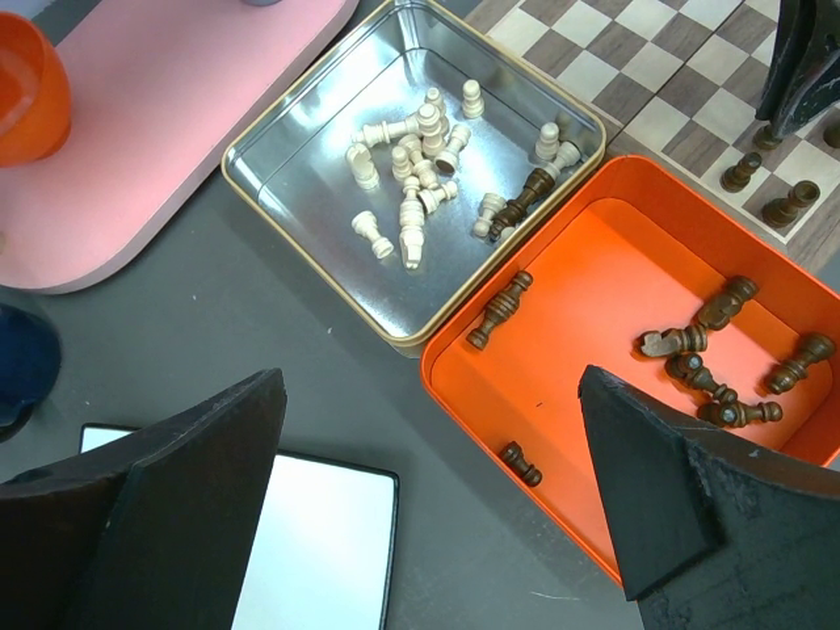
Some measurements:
Compute the distance from the fingertips to the dark pawn at (780, 213).
[1] 264 mm
[2] 158 mm
1

At what distance from the camera does the orange tray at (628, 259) appear?
[1] 1493 mm
[2] 333 mm
[3] 706 mm
2

left or right of the gripper, the orange tray?
[1] right
[2] left
1

